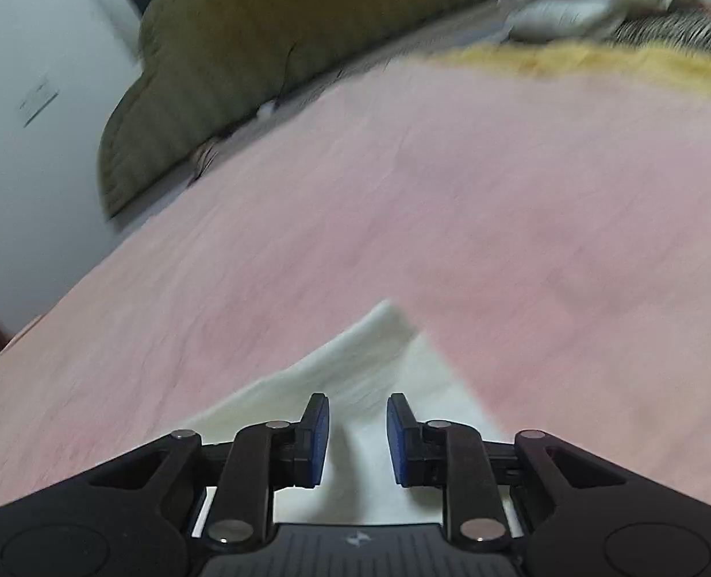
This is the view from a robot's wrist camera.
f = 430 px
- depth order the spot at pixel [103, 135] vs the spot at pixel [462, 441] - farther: the spot at pixel [103, 135]
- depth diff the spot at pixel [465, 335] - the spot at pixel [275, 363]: -4 centimetres
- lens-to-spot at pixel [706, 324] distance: 12 centimetres
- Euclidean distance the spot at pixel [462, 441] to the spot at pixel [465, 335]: 9 centimetres
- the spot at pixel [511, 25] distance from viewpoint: 64 centimetres
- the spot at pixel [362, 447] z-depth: 14 centimetres
